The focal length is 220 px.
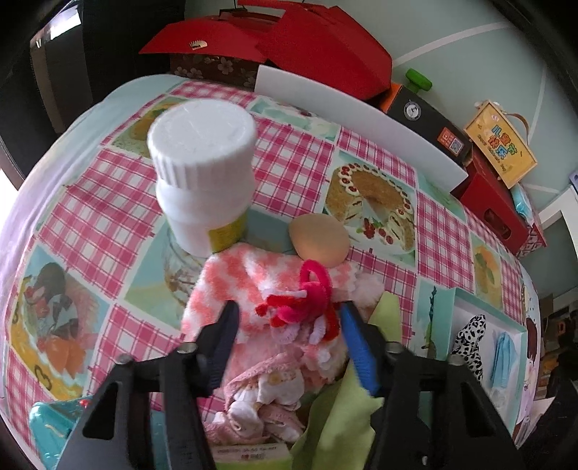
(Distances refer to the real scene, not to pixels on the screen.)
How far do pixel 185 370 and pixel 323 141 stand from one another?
0.263 meters

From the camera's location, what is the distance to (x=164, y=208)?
104 mm

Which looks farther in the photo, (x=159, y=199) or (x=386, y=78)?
(x=386, y=78)

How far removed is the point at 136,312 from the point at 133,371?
9.4cm

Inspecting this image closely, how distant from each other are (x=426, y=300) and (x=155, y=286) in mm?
249

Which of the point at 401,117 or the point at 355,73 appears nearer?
the point at 355,73

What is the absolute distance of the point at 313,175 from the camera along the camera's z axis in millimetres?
219

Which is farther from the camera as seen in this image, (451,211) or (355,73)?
(451,211)

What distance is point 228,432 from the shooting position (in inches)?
3.58

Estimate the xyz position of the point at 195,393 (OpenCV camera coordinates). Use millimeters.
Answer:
(-30, 47, 56)

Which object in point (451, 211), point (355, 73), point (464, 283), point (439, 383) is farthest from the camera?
point (451, 211)

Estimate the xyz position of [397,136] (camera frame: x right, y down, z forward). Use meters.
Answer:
(0.175, -0.179, 0.292)

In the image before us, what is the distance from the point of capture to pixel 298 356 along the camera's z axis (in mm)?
121

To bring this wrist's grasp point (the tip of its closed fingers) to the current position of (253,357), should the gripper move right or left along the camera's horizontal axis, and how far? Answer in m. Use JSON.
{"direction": "left", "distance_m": 0.020}

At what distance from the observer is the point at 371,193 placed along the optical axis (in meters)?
0.230

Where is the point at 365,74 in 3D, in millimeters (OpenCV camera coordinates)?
(113, -255, 236)

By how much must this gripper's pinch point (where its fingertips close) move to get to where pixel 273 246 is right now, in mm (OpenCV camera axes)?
(-12, -36, 49)

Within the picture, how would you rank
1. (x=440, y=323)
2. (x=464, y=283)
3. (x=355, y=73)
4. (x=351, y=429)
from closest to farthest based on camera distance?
(x=351, y=429) < (x=440, y=323) < (x=464, y=283) < (x=355, y=73)

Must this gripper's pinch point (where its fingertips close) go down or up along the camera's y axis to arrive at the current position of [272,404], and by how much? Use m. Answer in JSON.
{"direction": "down", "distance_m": 0.057}

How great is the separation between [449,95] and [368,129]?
39.9 centimetres

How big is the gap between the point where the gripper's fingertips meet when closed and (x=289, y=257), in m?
0.039

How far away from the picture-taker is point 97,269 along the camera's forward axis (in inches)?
5.09

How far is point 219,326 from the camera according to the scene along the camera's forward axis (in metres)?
0.087

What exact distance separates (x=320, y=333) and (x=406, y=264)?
0.143 metres

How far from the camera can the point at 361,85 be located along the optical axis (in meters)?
0.253

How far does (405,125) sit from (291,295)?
12.91 inches

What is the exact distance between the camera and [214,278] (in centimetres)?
13.6
